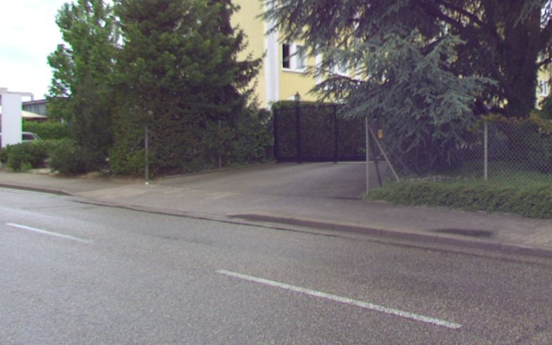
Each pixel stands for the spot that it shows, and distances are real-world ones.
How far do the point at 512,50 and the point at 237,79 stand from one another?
33.4 feet

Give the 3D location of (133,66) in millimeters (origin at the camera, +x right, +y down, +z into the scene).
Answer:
(-3893, -2877, 18480)

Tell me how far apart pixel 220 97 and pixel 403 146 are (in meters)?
8.83

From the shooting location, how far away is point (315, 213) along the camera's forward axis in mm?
12040

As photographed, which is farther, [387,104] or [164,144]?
[164,144]

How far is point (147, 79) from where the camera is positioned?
18.7m

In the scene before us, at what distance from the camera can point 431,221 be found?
1035cm

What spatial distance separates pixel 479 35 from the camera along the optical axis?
15.6 m

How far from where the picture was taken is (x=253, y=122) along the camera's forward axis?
21.9m

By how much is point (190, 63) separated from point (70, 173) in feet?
19.8

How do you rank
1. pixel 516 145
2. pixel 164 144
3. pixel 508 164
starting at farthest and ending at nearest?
pixel 164 144 > pixel 516 145 > pixel 508 164

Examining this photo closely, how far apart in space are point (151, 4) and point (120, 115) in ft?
10.7

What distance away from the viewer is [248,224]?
1150cm

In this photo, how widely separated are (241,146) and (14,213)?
28.9 feet

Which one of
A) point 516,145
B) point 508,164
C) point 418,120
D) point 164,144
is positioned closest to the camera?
point 418,120

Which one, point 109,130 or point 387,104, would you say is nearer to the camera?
point 387,104

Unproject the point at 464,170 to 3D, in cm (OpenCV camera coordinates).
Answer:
(430, -4, 1441)

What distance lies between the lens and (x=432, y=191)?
38.1 ft

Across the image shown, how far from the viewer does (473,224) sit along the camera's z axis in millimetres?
9876

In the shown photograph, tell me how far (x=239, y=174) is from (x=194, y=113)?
2.28 metres

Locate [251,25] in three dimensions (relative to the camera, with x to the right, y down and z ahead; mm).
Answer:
(-1259, -7696, 34875)

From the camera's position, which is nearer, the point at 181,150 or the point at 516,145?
the point at 516,145

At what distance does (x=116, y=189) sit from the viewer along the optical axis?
733 inches
